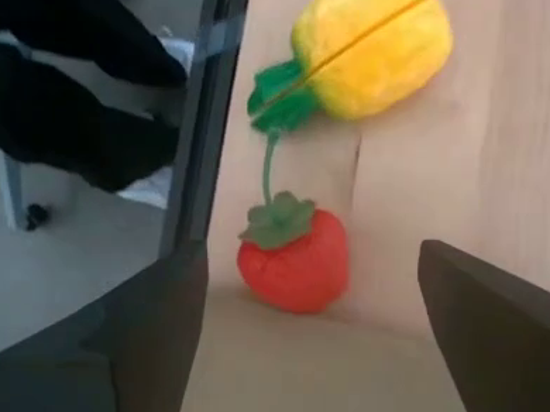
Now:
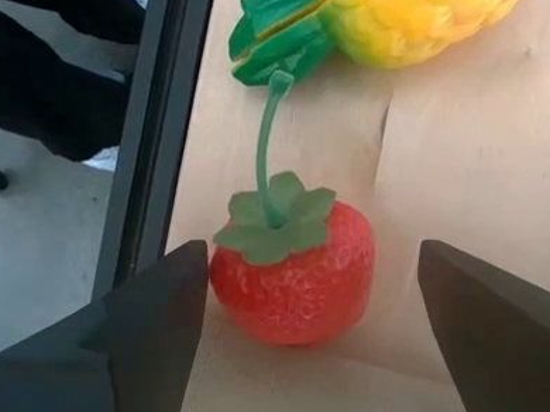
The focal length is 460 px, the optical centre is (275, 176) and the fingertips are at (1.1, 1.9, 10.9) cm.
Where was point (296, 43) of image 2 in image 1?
[291, 104]
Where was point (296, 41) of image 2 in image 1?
[291, 104]
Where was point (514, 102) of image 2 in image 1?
[447, 137]
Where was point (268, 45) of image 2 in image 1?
[273, 107]
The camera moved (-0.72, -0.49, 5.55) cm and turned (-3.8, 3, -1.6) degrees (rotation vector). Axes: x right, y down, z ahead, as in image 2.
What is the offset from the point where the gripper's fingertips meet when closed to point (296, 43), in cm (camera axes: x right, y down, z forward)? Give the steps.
Same point in image 1: (291, 104)
Lens distortion: small
Corrected for the turn = (291, 104) rotated by (3.8, -3, 1.6) degrees = (269, 73)
Parallax in y = 73 - 43 = 30 px
Pixels from centre = 73 - 176 = -103 px
Depth = (focal length * move down - pixels from centre * move ahead) / parallax = (460 * (-0.49) - (-103) * 5.55) / 30 = (-225.4 - (-571.65)) / 30 = 346.25 / 30 = 11.5 cm
Right of the camera = (x - centre x) * depth / focal length = (296 - 275) * 11.5 / 460 = 0.5 cm
Down from the camera = (y - centre y) * depth / focal length = (43 - 176) * 11.5 / 460 = -3.3 cm
Offset = (right, down, depth) - fingertips = (0.5, -3.3, 11.5) - (1.1, 1.9, 10.9) = (-0.6, -5.2, 0.6) cm
Between the fingers? no
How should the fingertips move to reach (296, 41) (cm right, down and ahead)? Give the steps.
Same point in image 1: (291, 104)
Lens distortion: small
Corrected for the turn = (291, 104) rotated by (3.8, -3, 1.6) degrees = (269, 73)
Parallax in y = 73 - 41 = 32 px
Pixels from centre = 73 - 176 = -103 px
Depth = (focal length * move down - pixels from centre * move ahead) / parallax = (460 * (-0.49) - (-103) * 5.55) / 32 = (-225.4 - (-571.65)) / 32 = 346.25 / 32 = 10.8 cm
Right of the camera = (x - centre x) * depth / focal length = (296 - 275) * 10.8 / 460 = 0.5 cm
Down from the camera = (y - centre y) * depth / focal length = (41 - 176) * 10.8 / 460 = -3.2 cm
Offset = (right, down, depth) - fingertips = (0.5, -3.2, 10.8) - (1.1, 1.9, 10.9) = (-0.6, -5.1, -0.1) cm
Between the fingers? no
